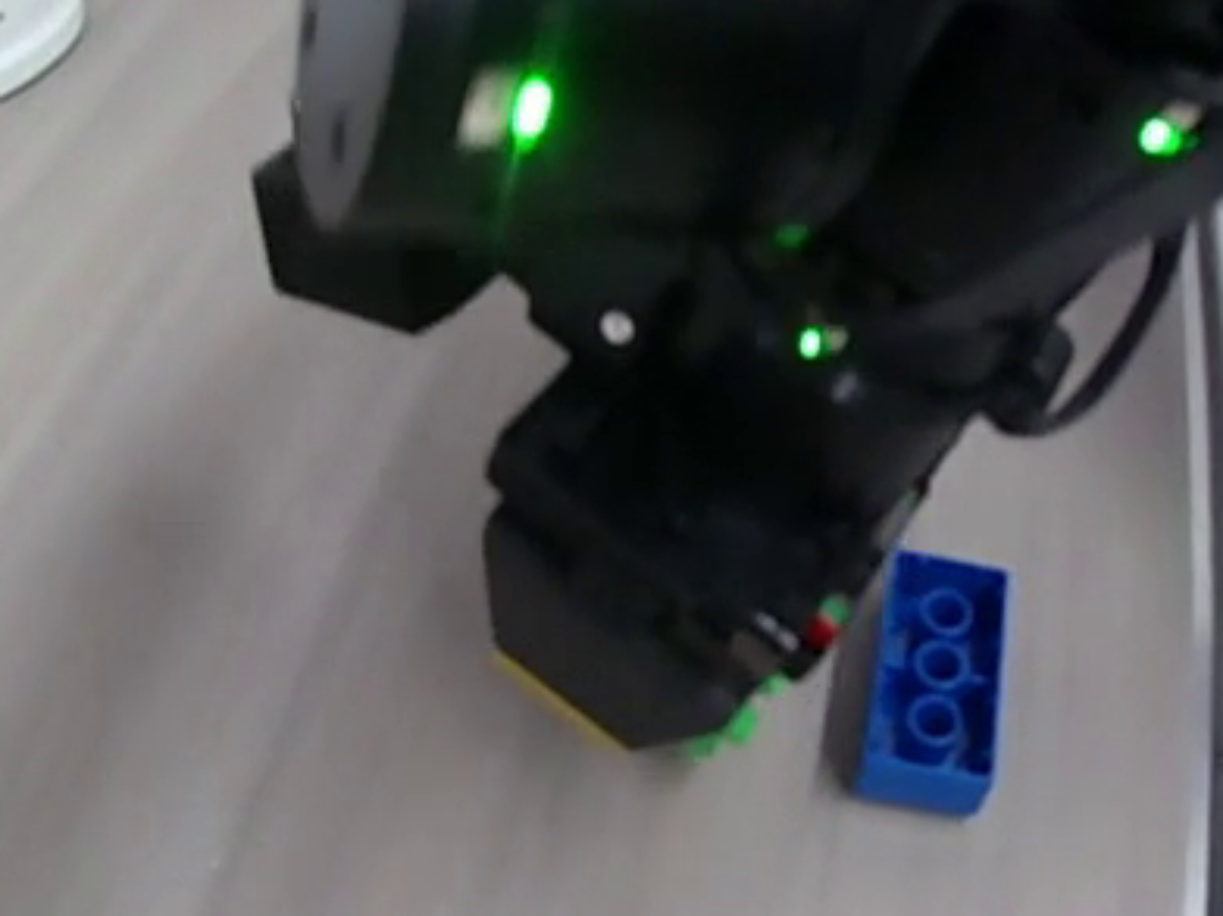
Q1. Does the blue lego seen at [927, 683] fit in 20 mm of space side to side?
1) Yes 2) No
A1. 2

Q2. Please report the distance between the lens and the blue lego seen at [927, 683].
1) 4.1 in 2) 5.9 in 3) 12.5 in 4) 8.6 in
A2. 3

